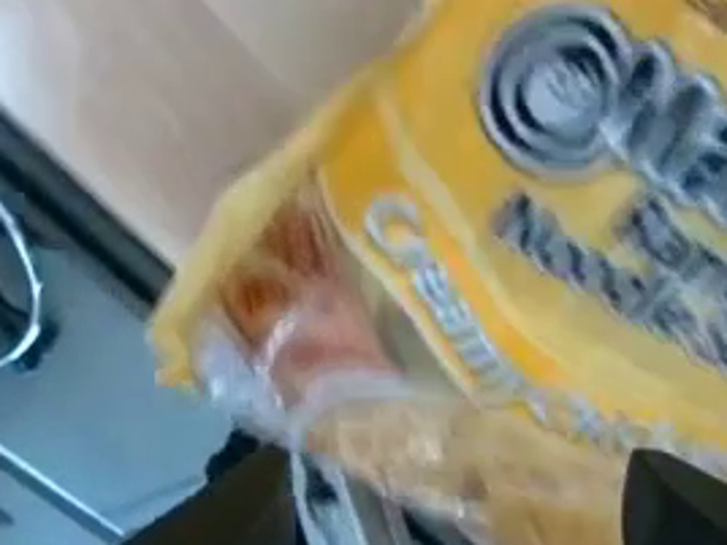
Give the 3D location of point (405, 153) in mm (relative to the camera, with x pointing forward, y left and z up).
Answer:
(125, -6, 17)

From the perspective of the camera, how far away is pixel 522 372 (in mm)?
135

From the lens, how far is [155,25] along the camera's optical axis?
0.166 metres

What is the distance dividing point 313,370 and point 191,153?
0.058 m

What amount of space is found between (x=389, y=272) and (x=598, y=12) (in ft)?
0.153

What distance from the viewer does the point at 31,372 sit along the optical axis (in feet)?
4.601

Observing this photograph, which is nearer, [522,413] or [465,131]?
[465,131]

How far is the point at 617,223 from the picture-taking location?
0.124 meters

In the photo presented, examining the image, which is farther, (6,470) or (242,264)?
(6,470)

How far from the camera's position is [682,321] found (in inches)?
5.13

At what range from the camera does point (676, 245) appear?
0.411 feet

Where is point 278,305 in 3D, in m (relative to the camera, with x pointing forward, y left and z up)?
(0.146, 0.014, -0.006)

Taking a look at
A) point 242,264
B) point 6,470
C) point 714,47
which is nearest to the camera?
point 714,47

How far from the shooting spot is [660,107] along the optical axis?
118 millimetres

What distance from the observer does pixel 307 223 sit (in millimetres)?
140

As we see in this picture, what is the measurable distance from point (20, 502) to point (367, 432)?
5.561ft

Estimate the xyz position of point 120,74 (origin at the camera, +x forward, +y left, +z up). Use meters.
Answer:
(0.174, 0.047, 0.038)

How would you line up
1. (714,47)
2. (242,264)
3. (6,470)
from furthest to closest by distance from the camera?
(6,470), (242,264), (714,47)

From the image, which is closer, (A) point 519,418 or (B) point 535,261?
(B) point 535,261

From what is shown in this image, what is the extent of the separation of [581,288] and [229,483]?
0.205 ft

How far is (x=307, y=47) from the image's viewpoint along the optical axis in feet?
0.530

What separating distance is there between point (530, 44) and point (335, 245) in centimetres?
4.3
